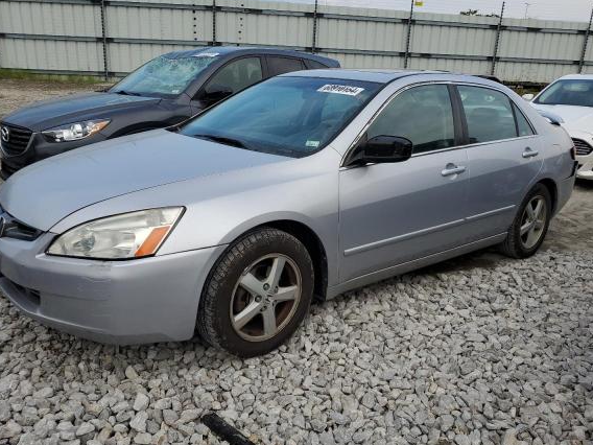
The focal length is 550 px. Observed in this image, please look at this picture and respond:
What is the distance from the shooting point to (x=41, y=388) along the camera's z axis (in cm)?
271

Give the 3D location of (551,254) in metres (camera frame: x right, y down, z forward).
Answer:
(2.26, 0.28, 4.93)

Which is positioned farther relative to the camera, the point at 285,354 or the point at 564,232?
the point at 564,232

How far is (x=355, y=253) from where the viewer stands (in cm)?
330

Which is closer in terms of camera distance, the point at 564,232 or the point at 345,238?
the point at 345,238

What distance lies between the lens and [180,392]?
276 centimetres

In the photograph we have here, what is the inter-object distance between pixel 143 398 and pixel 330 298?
1.21 meters

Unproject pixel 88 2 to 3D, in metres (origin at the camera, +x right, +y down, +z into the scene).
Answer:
(-6.21, -6.56, 16.46)

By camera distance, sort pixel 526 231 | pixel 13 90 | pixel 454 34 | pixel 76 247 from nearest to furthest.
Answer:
pixel 76 247
pixel 526 231
pixel 13 90
pixel 454 34

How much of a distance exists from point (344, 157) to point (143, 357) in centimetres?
157

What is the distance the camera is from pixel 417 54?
18.4 meters

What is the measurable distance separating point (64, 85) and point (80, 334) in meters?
15.5

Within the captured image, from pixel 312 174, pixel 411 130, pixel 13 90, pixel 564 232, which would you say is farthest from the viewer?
pixel 13 90

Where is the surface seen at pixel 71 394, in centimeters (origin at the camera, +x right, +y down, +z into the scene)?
(-109, 83, 268)

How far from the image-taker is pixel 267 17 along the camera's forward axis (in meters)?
17.3

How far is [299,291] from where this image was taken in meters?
3.07

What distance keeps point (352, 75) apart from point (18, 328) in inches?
105

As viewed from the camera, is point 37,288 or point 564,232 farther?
point 564,232

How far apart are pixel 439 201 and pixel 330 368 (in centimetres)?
139

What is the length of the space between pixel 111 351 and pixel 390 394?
1.51m

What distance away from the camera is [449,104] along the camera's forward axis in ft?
12.9

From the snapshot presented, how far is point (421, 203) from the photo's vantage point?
11.7ft

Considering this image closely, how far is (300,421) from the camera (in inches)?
102
